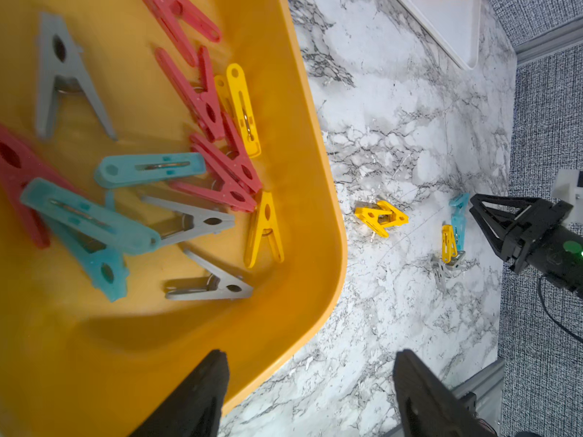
Q1. what sideways move puts the gripper in line with the yellow-orange storage box at 44,340 in centimetres?
A1. Left: 11.6 cm.

Q2. How far forward of the tool tip is the yellow-orange storage box at 44,340, along the tool axis in centimetres?
A2. Approximately 1.2 cm.

